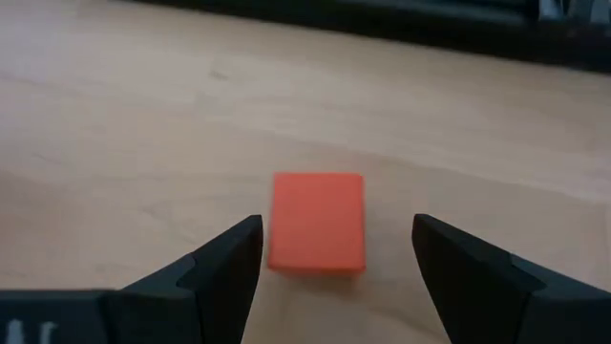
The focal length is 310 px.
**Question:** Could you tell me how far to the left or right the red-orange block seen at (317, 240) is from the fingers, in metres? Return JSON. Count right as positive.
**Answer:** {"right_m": -0.007}

